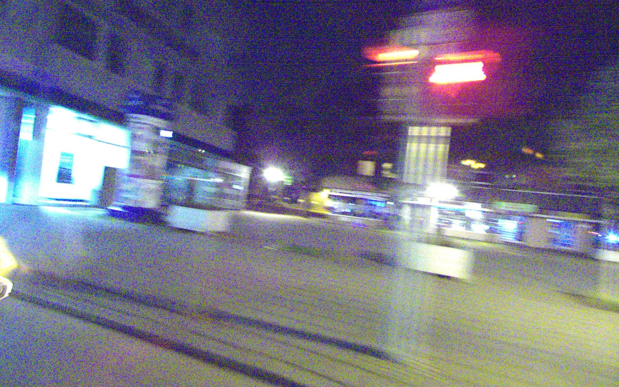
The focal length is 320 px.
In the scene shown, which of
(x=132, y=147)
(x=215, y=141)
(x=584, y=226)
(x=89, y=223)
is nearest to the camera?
(x=89, y=223)

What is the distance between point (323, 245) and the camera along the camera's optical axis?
10741 millimetres

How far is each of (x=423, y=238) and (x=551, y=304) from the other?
4.95 meters

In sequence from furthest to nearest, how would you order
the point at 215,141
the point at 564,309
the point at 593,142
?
the point at 215,141 → the point at 593,142 → the point at 564,309

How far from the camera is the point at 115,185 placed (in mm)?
14091

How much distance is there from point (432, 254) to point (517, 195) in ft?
78.8

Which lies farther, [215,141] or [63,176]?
[215,141]

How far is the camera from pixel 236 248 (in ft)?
26.0

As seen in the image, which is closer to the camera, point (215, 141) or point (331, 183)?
point (215, 141)

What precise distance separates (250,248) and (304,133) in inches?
685

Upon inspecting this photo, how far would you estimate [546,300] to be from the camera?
6555 millimetres

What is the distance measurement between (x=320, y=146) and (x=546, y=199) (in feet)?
61.8

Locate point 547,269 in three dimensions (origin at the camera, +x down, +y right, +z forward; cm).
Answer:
(247, 910, 1223)

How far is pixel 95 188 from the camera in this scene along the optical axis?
13290 millimetres

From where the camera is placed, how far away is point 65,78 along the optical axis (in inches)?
440

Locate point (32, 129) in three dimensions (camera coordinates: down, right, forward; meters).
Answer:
(-2.48, -9.86, 11.27)

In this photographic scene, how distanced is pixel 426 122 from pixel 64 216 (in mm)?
10903

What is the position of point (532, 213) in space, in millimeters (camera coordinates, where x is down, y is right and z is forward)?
(938, 18236, 26171)

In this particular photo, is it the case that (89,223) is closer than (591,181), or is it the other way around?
(591,181)

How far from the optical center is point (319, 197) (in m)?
70.2

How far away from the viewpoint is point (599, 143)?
639 cm

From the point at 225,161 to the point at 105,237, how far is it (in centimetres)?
1418

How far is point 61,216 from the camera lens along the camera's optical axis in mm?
9602
